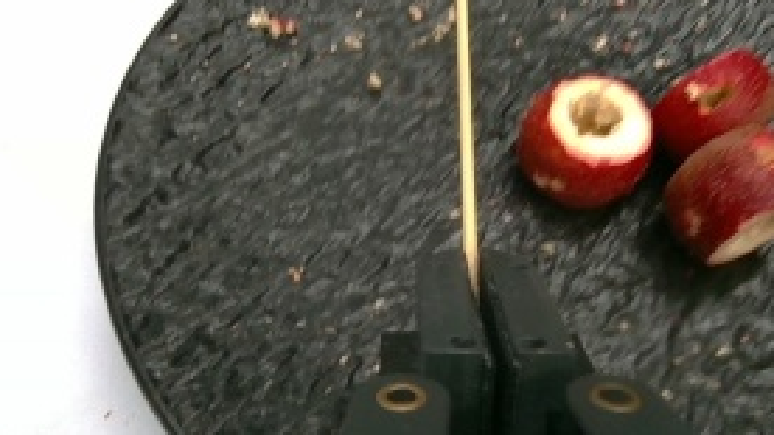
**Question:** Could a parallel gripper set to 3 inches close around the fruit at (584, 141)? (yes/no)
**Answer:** Yes.

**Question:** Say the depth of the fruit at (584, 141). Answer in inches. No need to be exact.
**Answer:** 5

